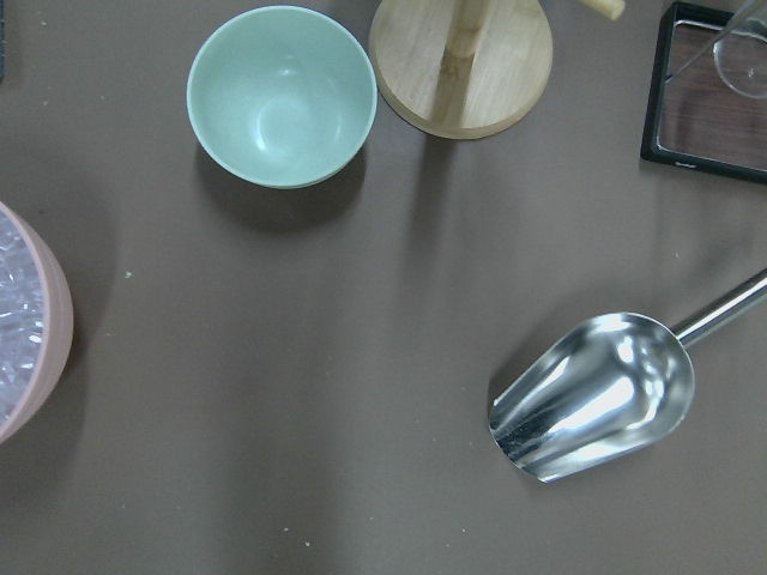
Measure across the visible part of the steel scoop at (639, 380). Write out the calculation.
Physical size ~ 9.4 cm
Opposite edges: (614, 313), (661, 438)
Apparent size = sqrt((661 - 614)**2 + (438 - 313)**2) = 134 px
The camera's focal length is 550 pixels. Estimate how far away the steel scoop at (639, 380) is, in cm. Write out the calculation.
Depth = focal length * physical size / apparent size = 550 * 9.4 / 134 = 38.6 cm
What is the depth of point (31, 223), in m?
0.436
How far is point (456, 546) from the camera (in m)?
0.419
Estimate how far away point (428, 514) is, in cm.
42.1
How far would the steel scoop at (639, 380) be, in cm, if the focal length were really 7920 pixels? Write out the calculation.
Depth = focal length * physical size / apparent size = 7920 * 9.4 / 134 = 555.6 cm
